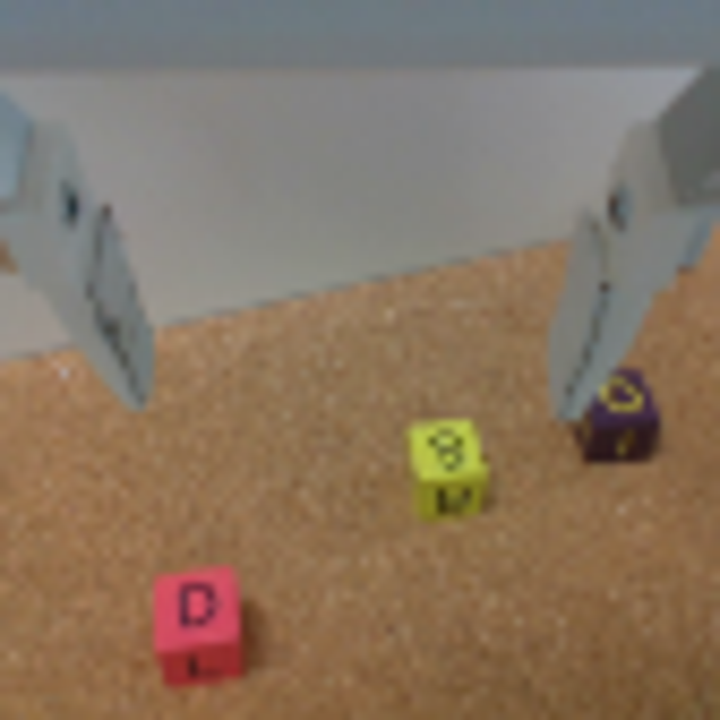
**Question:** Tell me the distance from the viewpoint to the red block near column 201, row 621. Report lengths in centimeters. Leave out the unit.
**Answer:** 38.3

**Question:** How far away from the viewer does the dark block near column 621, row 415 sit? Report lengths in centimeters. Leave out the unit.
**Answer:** 46.5

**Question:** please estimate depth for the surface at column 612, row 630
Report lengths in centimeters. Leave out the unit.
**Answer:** 41.8

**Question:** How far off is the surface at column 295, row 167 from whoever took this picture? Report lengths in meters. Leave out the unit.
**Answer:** 0.561

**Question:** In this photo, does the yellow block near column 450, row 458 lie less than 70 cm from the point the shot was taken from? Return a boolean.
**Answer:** true

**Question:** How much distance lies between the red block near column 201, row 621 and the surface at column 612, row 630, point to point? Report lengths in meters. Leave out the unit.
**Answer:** 0.187

